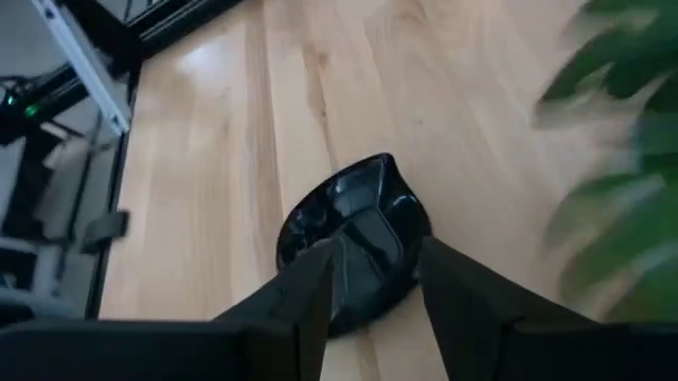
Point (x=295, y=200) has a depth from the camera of 24 cm.
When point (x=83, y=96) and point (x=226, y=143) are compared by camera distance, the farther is point (x=83, y=96).
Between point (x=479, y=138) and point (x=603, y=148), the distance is 6 cm.
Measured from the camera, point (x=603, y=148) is 17 cm away.
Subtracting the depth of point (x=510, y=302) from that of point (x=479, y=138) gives 14 cm.
